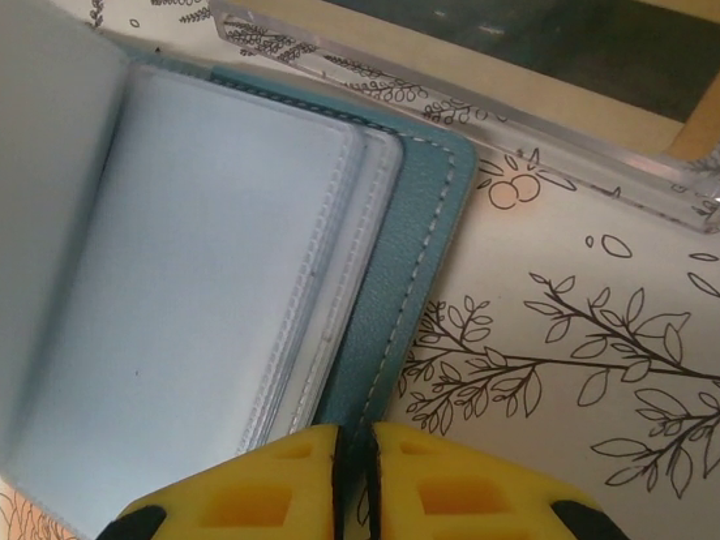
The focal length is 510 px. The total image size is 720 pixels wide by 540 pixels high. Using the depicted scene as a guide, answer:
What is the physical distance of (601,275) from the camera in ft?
0.28

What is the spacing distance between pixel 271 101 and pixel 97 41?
0.04 meters

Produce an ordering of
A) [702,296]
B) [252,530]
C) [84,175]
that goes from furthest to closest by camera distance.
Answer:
[84,175], [702,296], [252,530]

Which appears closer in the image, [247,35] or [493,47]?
[493,47]

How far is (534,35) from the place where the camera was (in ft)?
0.24

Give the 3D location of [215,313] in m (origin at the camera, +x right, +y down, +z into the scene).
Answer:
(-0.026, 0.008, 0.093)

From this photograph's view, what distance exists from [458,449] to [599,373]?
0.03m

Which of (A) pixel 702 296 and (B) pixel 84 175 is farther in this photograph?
(B) pixel 84 175

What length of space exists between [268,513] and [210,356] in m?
0.03

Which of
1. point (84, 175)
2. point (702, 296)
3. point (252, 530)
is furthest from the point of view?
point (84, 175)

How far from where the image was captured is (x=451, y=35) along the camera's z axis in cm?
7.9

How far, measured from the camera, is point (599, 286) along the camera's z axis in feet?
0.28

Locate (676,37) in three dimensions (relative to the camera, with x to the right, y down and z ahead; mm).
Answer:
(40, -30, 64)

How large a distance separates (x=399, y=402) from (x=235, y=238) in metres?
0.04

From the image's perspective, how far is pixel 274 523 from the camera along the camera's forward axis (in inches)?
2.77

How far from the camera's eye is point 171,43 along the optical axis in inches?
4.47

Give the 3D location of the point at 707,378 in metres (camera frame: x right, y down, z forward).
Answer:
(0.054, 0.017, 0.081)

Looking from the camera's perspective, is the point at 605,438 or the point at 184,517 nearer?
the point at 184,517

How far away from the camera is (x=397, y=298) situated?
90 mm

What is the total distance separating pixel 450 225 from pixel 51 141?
77 mm

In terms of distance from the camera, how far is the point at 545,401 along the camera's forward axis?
8.8 cm

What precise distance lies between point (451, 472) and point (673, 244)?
0.167ft

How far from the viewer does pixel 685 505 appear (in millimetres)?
81
